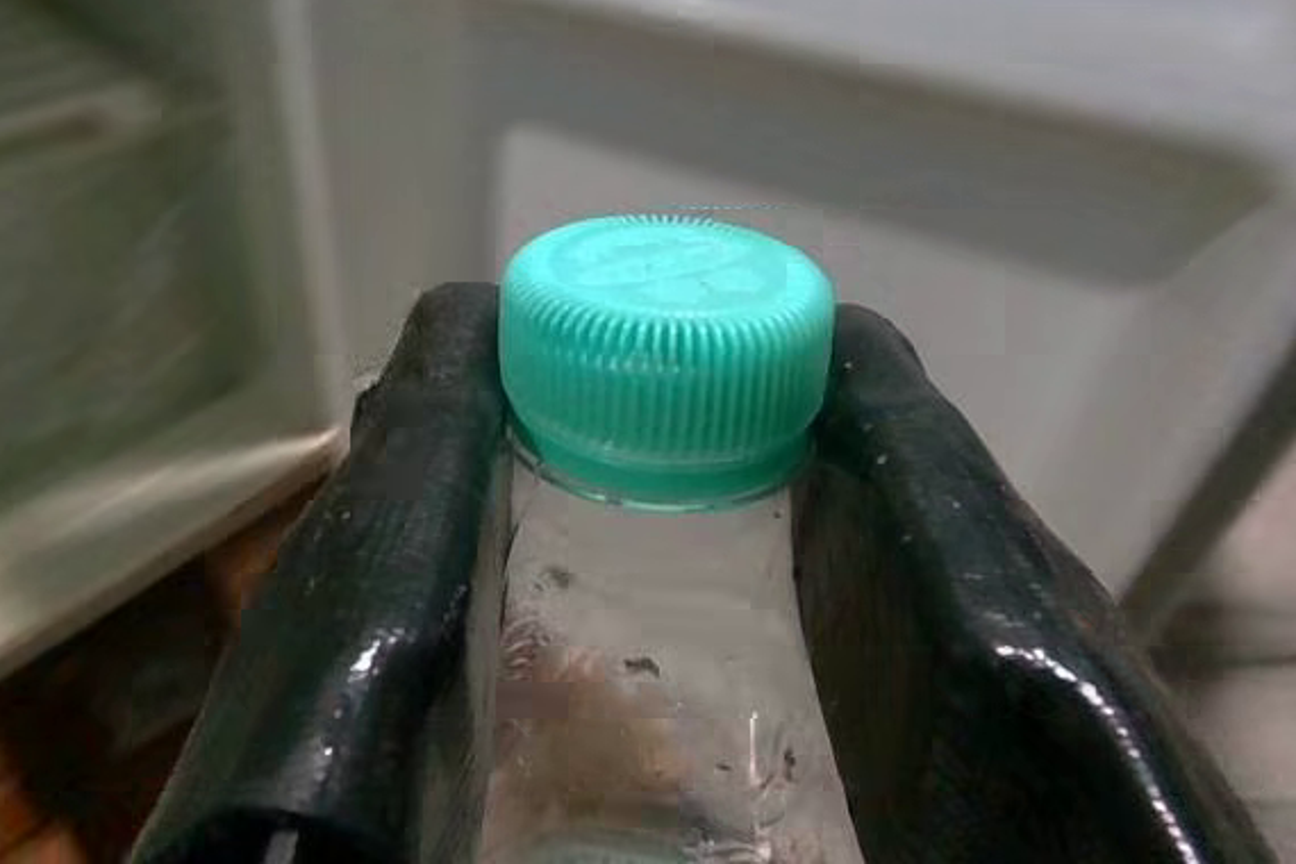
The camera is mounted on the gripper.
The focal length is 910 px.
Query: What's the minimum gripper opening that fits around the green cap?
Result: about 3 centimetres
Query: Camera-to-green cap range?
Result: about 7 centimetres
